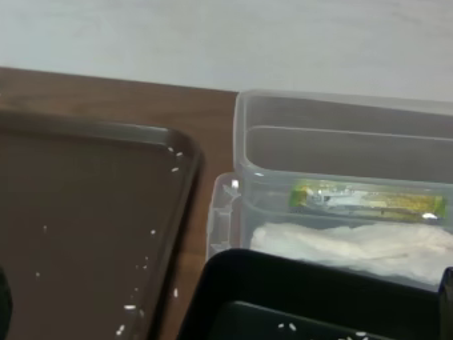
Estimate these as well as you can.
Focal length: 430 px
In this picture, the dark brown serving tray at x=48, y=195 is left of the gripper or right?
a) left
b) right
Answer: a
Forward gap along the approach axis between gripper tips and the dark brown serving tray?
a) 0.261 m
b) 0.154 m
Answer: a
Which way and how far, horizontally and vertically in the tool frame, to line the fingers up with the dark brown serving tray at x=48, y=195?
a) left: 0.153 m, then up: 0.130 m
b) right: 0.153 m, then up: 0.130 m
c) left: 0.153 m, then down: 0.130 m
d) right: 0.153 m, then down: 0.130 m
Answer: c
